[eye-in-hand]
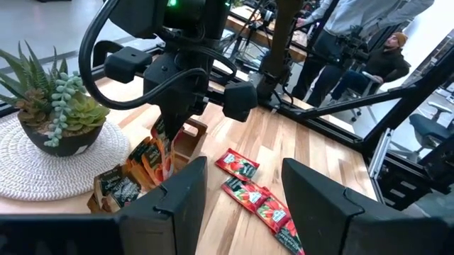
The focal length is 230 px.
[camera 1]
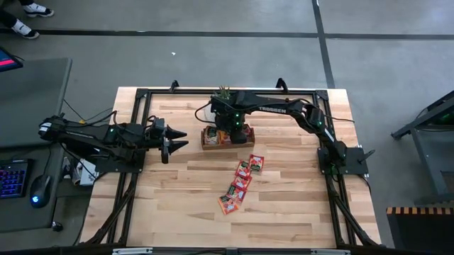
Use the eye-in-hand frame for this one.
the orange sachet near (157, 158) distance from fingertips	0.25 m.
